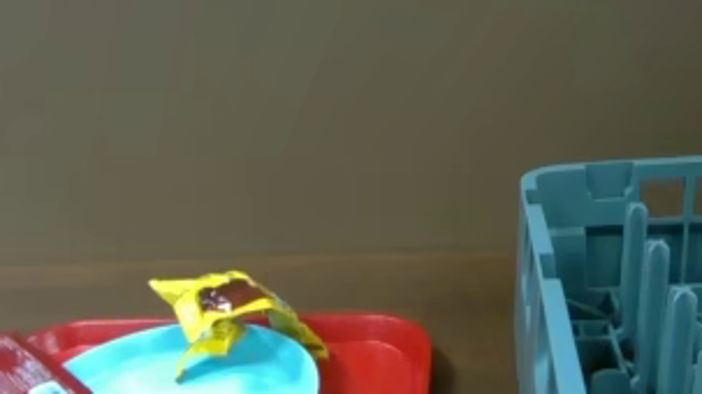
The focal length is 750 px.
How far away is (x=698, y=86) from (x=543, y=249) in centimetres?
27.0

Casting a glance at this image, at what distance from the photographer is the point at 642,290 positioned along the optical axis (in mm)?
400

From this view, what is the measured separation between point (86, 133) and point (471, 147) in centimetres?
32.5

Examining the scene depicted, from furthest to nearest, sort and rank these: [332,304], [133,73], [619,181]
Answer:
[133,73], [332,304], [619,181]

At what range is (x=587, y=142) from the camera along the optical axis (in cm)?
58.9

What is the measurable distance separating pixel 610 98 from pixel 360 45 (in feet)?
0.63

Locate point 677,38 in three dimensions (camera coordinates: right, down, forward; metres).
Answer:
(0.233, -0.112, 0.554)

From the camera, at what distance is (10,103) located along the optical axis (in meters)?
0.65

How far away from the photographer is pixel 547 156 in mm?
597

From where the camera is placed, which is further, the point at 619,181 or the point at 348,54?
the point at 348,54

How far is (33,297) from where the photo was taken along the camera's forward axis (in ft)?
2.07

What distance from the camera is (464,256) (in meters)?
0.62

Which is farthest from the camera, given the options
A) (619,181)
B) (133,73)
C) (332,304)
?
(133,73)

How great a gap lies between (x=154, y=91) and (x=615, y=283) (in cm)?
38.8

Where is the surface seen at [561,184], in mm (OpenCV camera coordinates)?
(129, -7, 468)

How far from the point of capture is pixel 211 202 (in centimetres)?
65.3

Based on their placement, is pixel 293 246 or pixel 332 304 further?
pixel 293 246

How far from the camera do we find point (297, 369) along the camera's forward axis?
1.491ft

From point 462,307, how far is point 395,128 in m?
0.16

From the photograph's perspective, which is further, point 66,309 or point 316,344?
point 66,309

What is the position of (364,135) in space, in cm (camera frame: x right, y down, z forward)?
(1.1, -4.8, 61.2)

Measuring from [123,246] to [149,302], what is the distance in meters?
0.10

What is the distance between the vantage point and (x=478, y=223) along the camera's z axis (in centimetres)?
62.4
